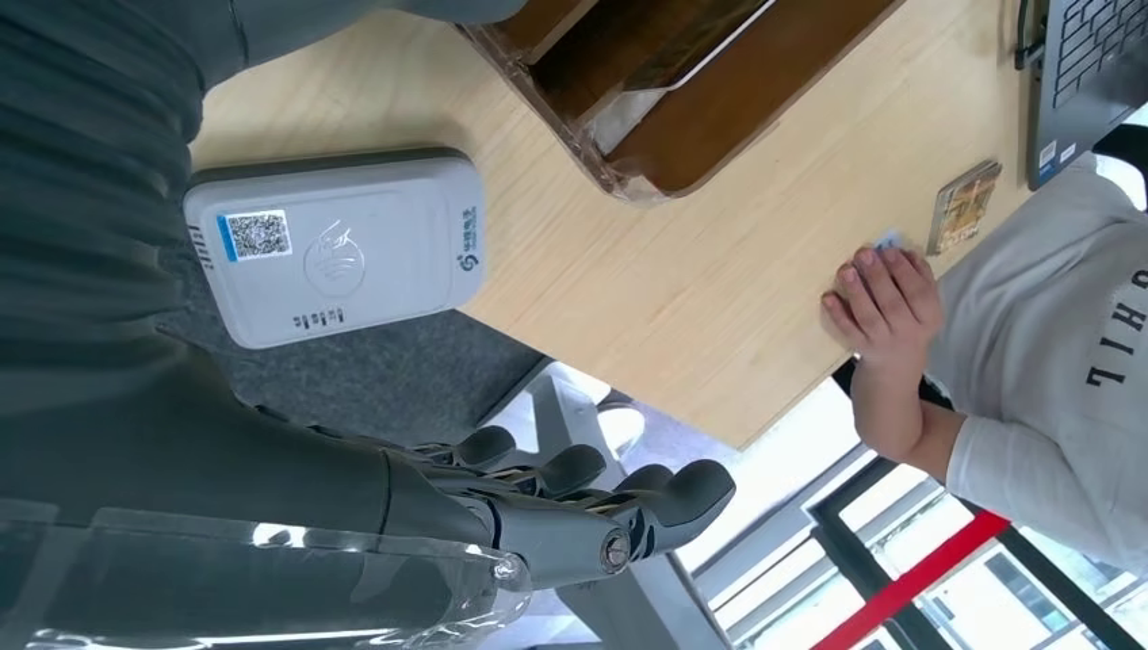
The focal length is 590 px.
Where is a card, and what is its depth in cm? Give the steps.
Position in the image: (963, 199)
Edge pixels: (944, 251), (976, 166)
Size in pixels = √((976 - 944)² + (251 - 166)²) = 91 px
True size ≈ 8.7 cm
Distance = focal length · true size / size in pixels = 590 · 8.7 / 91 = 56.4 cm
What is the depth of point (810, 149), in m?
0.402
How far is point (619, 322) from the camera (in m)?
0.428
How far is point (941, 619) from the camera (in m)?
3.020
